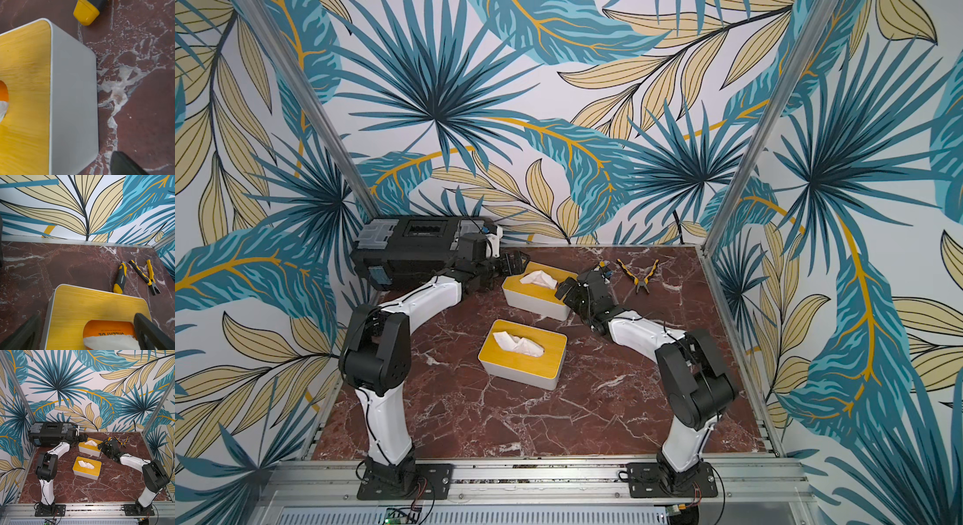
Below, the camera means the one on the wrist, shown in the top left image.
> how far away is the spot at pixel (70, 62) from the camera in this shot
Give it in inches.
Approximately 5.5 inches.
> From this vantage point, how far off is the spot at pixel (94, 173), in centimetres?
About 20.0 centimetres from the camera.
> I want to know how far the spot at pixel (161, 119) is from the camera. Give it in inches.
About 7.0 inches.
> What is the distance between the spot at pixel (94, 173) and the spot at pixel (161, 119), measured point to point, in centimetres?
I'd say 8.8 centimetres.
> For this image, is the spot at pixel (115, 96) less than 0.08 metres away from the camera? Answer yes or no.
no
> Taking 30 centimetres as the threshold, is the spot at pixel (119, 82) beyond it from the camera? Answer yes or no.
no
